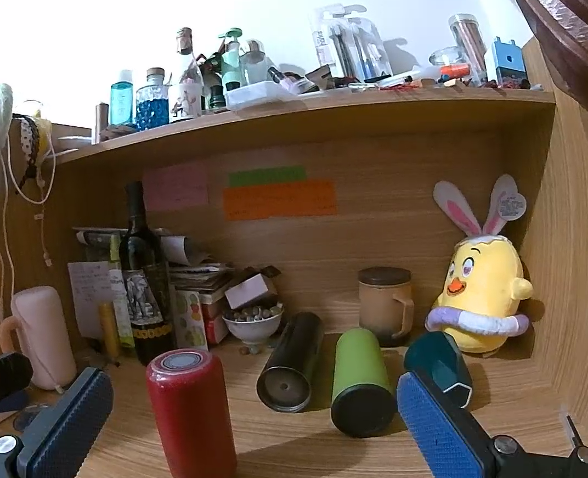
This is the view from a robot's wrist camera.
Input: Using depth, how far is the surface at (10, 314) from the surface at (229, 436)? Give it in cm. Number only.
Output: 41.2
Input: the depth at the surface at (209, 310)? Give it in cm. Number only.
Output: 54.1
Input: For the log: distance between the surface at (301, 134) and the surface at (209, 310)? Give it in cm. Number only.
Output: 31.9
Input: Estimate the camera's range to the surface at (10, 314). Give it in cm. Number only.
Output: 37.5
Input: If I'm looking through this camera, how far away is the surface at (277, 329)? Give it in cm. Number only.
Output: 61.7
